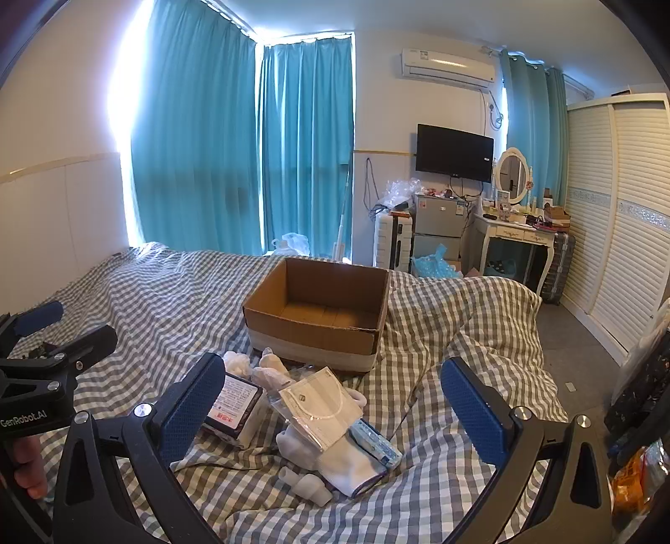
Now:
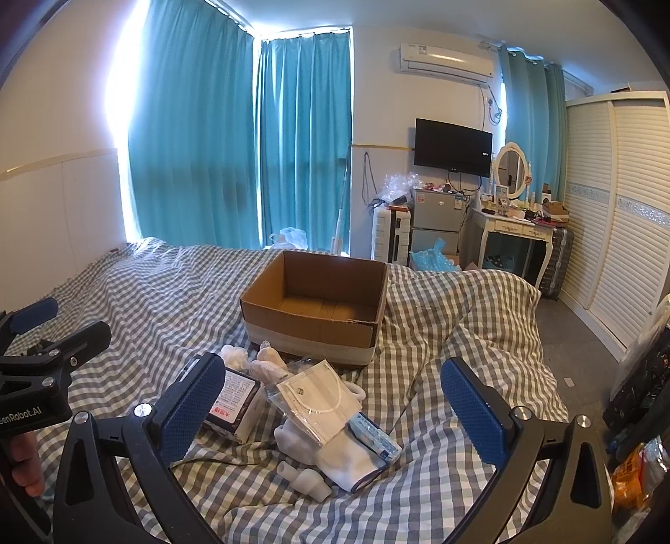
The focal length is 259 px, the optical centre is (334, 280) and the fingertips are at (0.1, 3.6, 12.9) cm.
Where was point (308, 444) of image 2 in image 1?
[310, 449]
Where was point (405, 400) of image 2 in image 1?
[406, 407]
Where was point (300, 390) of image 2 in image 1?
[302, 397]
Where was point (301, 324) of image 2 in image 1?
[303, 331]
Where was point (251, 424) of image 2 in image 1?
[253, 430]
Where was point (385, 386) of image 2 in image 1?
[386, 392]
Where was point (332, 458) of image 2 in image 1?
[333, 464]
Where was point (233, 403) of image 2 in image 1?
[235, 409]
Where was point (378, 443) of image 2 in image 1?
[379, 449]
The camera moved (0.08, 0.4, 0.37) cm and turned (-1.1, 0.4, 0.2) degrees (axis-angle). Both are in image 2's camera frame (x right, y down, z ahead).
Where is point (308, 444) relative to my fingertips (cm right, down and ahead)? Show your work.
Same point in image 1: (310, 449)
Lens distortion: too large to triangulate
Estimated depth: about 24.6 cm
Right of the camera: about -2.9 cm
Down from the camera: about 18.2 cm
Offset = (right, down, depth) - fingertips = (-2.9, 18.2, 24.6) - (0.1, 3.6, 12.9) = (-3.0, 14.6, 11.7) cm
If I closed now, would that point be between the fingertips? no
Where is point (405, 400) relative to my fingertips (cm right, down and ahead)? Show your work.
Same point in image 1: (406, 407)
Lens distortion: too large to triangulate
Estimated depth: about 33.7 cm
Right of the camera: about 10.3 cm
Down from the camera: about 17.4 cm
Offset = (right, down, depth) - fingertips = (10.3, 17.4, 33.7) - (0.1, 3.6, 12.9) = (10.2, 13.8, 20.8) cm
If I closed now, would that point be between the fingertips? no
